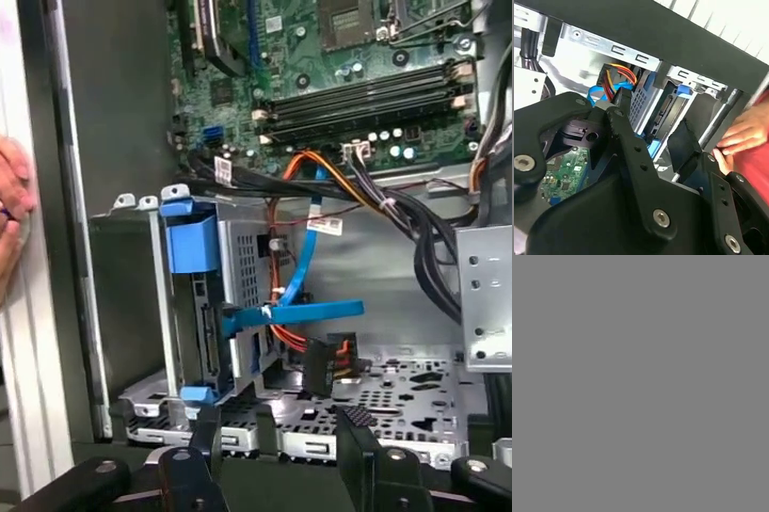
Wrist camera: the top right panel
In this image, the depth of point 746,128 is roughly 19.9 in.
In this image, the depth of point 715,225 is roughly 2.8 in.
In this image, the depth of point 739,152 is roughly 32.5 in.
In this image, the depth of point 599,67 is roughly 13.5 in.
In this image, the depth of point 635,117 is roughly 10.6 in.
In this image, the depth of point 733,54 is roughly 8.0 in.
